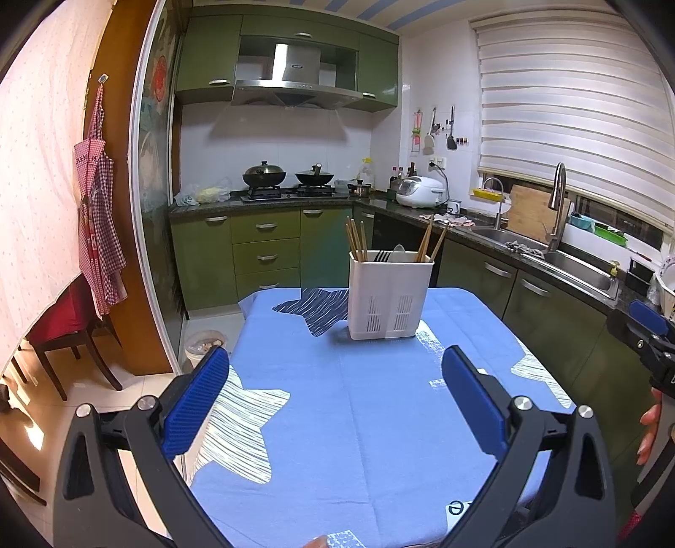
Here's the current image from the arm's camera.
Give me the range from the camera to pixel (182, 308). About 63.3 inches.
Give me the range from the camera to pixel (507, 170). About 49.7 inches.
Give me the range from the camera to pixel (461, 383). About 3.5 inches.
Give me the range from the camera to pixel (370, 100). About 67.6 inches.
